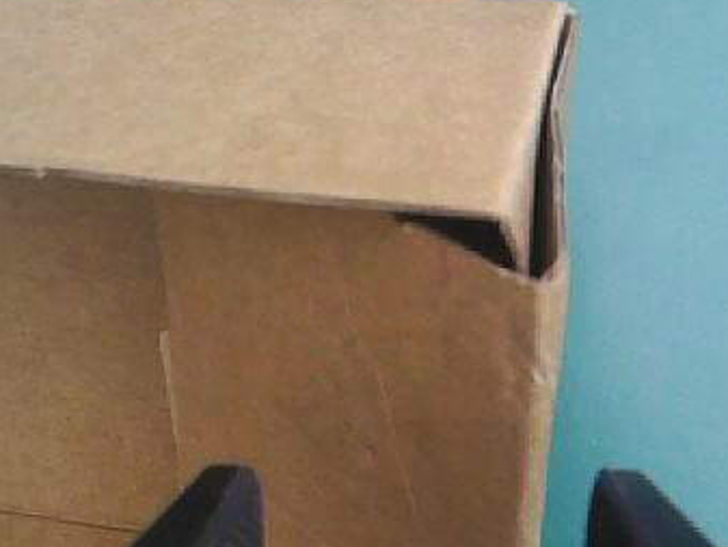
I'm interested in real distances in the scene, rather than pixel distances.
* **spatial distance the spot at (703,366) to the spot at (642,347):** 1.9 cm
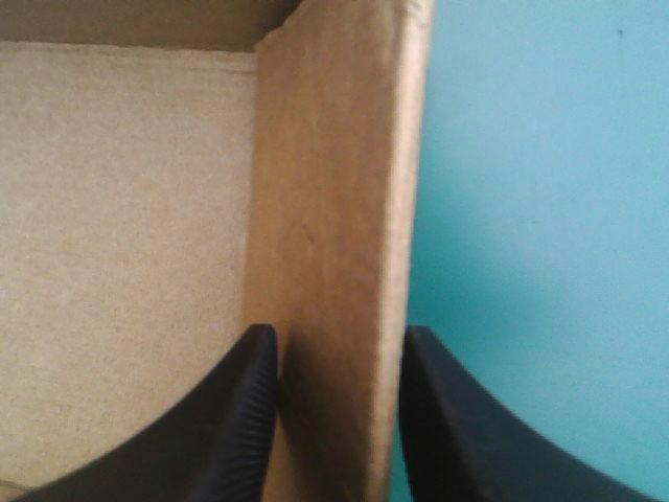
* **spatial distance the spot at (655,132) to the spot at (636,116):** 0.8 cm
